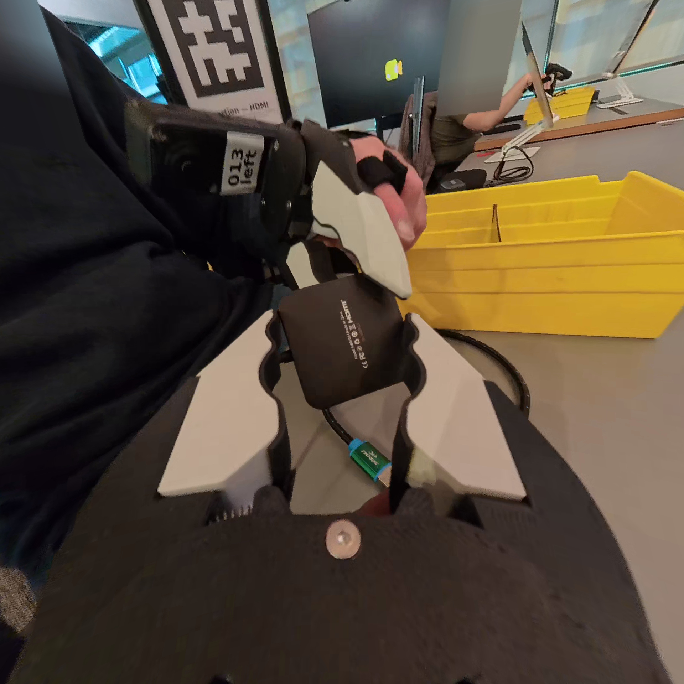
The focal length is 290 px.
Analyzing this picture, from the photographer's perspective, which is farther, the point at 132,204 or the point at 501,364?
the point at 132,204

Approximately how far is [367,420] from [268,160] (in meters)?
0.22

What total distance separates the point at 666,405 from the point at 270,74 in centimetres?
87.1

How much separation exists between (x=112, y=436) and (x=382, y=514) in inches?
9.72

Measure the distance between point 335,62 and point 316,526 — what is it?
4.28 metres

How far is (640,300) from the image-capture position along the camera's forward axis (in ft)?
0.79

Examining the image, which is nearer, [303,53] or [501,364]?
[501,364]

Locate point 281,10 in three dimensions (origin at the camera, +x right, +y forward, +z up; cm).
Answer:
(-79.6, 378.3, 436.5)

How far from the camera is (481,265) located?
262mm

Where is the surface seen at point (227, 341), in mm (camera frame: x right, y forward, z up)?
(-143, 358, 0)

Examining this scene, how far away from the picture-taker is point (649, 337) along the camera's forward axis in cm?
26.1

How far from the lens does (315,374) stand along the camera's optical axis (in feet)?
0.47

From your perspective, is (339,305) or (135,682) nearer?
(135,682)

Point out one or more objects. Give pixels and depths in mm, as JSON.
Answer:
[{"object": "yellow bin", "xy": [555, 266], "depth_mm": 243}, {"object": "grey bench", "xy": [592, 407], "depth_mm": 221}, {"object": "dark sleeve", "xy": [92, 277], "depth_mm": 254}, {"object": "black switch", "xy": [342, 351], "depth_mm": 146}]

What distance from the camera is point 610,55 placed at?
10.475ft

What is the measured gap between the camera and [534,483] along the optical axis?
0.06 meters

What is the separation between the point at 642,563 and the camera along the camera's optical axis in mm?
147

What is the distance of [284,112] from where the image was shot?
0.69 m
